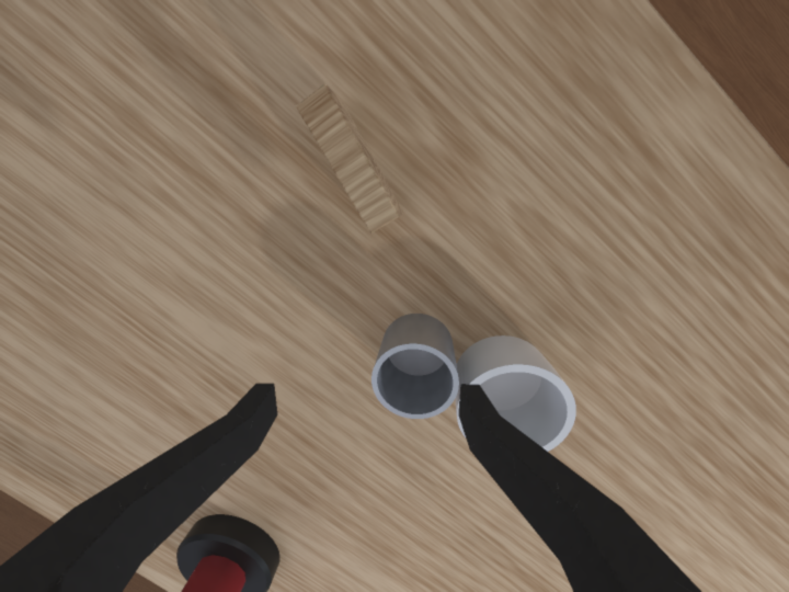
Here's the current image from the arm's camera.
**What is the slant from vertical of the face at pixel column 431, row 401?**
About 0°

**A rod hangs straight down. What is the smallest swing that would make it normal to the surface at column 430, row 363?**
About 0°

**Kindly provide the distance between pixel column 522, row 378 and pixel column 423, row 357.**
About 7 cm

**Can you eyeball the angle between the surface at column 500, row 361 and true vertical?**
About 1°

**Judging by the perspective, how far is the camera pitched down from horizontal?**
About 70°

